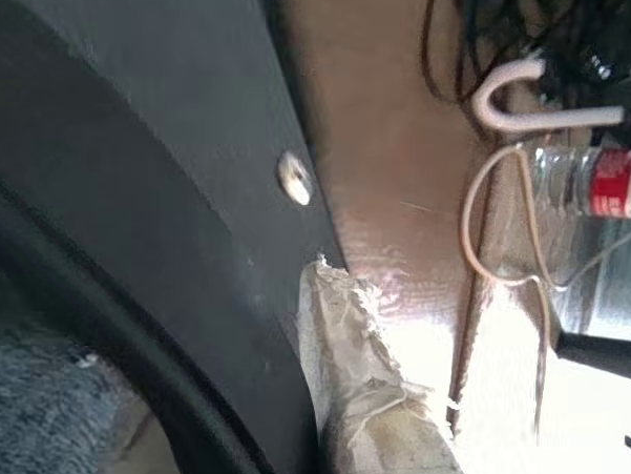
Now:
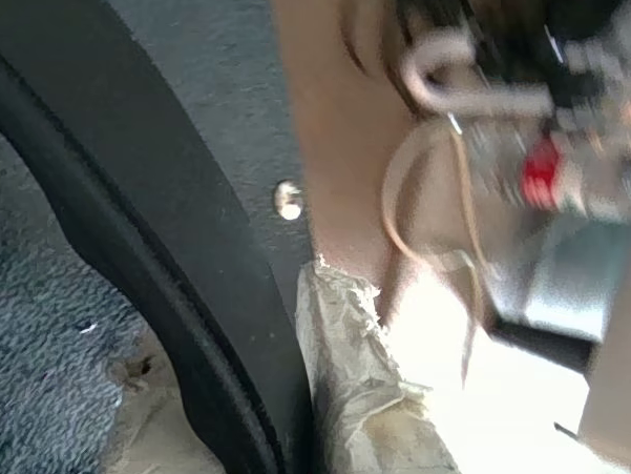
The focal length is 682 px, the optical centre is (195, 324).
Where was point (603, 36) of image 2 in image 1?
out of view
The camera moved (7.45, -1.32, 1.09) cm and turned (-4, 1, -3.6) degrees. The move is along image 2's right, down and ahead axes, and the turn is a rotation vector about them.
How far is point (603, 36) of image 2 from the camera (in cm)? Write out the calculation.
Match in image 1: out of view, so can't triangulate
Depth ~ 49.4 cm
